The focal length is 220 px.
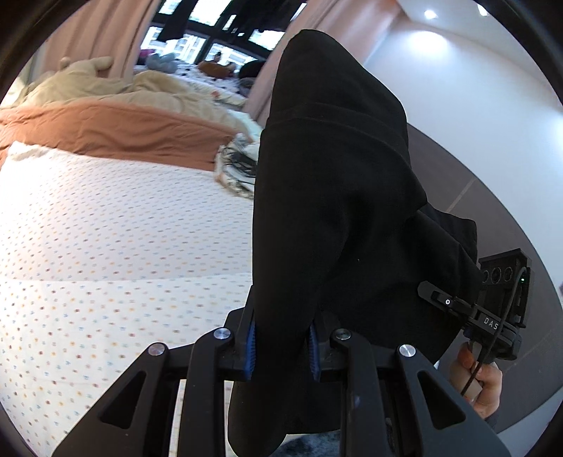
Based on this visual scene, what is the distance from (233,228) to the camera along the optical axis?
55.6 centimetres

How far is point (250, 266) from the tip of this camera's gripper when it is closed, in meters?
0.36

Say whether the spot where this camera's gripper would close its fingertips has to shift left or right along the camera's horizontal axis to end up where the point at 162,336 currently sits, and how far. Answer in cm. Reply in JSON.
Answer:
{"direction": "left", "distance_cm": 18.6}

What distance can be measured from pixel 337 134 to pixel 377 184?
3.3 cm

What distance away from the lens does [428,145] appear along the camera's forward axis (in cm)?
106.7

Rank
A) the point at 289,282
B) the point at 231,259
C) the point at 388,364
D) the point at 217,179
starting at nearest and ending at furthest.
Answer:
the point at 388,364 → the point at 289,282 → the point at 231,259 → the point at 217,179

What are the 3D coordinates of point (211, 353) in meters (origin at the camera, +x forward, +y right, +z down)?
(0.065, -0.023, 0.040)

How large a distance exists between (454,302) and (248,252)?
44.3 centimetres

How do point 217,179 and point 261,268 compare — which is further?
point 217,179

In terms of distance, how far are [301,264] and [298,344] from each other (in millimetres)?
38

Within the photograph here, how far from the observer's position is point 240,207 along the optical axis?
0.64 meters

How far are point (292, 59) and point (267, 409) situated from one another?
0.20 m

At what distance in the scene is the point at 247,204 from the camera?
667mm

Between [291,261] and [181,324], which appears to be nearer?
[291,261]

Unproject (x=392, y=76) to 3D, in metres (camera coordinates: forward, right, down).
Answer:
(1.163, 0.889, -1.265)

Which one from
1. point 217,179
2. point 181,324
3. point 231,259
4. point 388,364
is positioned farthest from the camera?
point 217,179

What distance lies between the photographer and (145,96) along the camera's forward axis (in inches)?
22.22

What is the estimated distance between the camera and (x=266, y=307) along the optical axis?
0.297 ft

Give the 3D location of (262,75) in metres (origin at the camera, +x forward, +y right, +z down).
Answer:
(1.155, -0.112, -1.097)

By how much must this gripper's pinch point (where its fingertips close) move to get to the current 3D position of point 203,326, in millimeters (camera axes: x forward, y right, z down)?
(203, -129, 116)

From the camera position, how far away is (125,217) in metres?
0.41

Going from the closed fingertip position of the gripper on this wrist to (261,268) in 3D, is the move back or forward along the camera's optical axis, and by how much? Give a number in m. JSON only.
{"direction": "back", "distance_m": 0.036}

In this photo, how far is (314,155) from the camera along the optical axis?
92 mm

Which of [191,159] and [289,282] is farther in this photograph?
[191,159]

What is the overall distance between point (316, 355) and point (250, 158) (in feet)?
2.59

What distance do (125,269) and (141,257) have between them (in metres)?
0.04

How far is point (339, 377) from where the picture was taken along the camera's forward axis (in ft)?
0.21
